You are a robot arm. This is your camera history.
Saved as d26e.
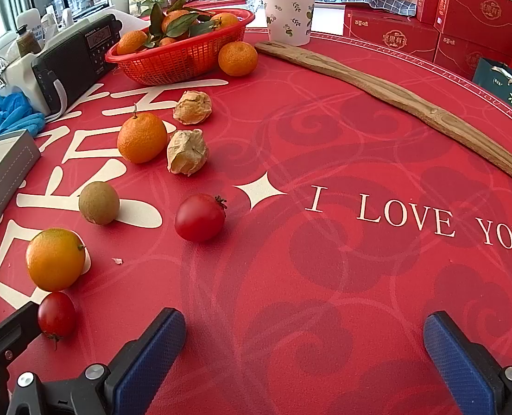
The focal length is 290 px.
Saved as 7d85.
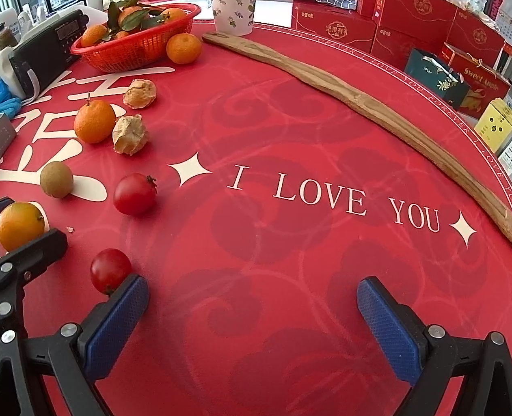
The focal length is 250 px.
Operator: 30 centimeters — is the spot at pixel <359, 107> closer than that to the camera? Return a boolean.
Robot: true
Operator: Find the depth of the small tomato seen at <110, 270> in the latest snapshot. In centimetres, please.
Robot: 10.0 centimeters
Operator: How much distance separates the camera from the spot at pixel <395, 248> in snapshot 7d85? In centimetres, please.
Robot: 12.5 centimeters
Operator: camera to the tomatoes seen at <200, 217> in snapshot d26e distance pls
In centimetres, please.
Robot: 13.0 centimeters
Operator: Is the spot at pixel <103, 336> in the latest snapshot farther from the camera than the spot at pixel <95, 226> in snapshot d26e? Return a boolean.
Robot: false
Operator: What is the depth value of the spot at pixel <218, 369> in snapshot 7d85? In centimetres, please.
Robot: 9.3 centimeters
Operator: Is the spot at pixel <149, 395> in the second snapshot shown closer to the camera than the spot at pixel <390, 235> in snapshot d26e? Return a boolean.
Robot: true
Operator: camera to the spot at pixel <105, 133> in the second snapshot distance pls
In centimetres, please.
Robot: 15.9 centimeters
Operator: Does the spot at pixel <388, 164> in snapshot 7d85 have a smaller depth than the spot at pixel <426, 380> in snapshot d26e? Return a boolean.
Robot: false
